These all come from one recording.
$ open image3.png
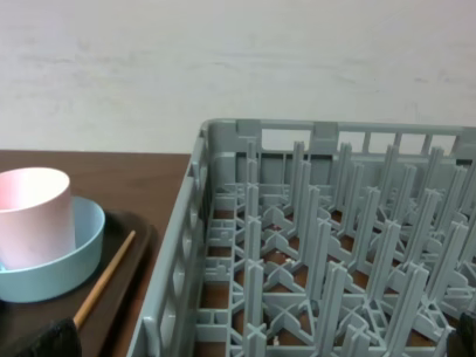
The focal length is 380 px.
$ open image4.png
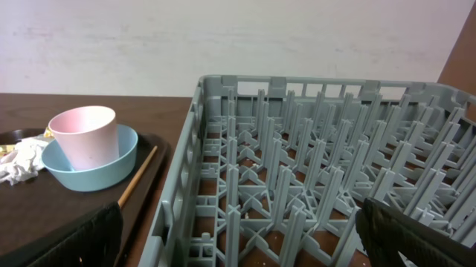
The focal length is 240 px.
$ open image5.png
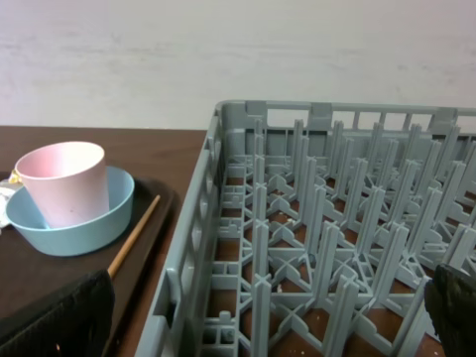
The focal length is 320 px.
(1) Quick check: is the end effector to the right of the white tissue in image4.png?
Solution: yes
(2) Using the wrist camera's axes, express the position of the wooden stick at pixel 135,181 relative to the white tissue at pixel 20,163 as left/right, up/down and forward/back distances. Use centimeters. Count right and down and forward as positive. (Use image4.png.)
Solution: [16.2, 2.3, -0.8]
